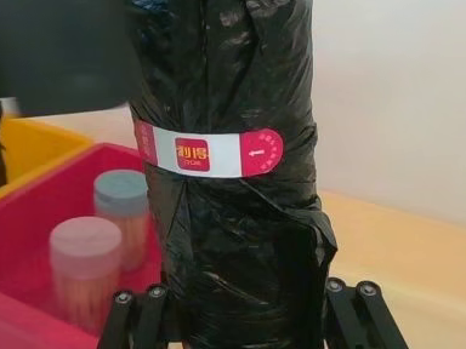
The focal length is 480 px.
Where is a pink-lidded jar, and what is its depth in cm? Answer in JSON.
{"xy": [86, 242], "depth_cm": 33.8}
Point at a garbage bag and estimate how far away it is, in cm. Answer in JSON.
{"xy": [242, 269], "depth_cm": 12.4}
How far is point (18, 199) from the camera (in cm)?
40.8
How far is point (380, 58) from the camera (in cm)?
45.9
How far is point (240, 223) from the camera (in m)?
0.117
